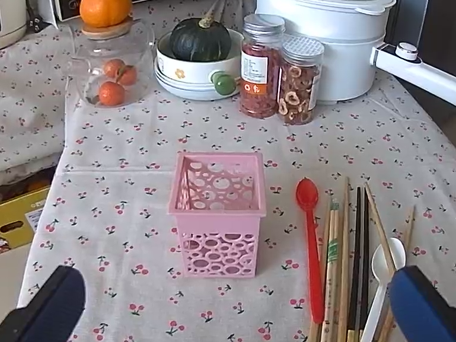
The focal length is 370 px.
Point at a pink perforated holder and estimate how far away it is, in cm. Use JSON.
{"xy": [217, 196], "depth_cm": 36.1}
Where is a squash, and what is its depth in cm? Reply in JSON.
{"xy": [105, 3], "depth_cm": 47.0}
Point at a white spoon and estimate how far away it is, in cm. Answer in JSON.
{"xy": [378, 265], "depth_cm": 34.9}
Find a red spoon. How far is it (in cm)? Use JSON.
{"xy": [306, 193], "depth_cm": 42.7}
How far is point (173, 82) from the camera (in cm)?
54.9
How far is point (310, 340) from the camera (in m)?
0.29
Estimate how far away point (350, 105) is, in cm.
58.4
